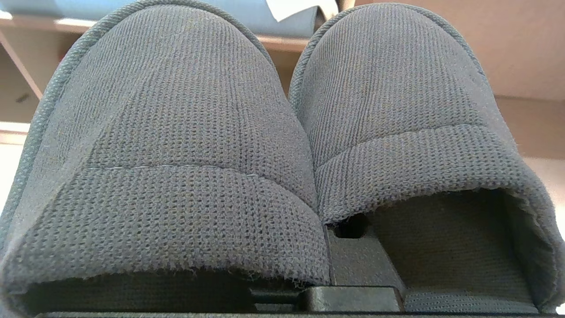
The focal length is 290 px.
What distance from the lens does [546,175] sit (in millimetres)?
994

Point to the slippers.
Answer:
(283, 132)

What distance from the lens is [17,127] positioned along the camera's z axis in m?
0.885

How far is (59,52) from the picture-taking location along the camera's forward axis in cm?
79.1

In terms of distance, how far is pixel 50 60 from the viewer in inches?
30.60

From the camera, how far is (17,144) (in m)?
0.894
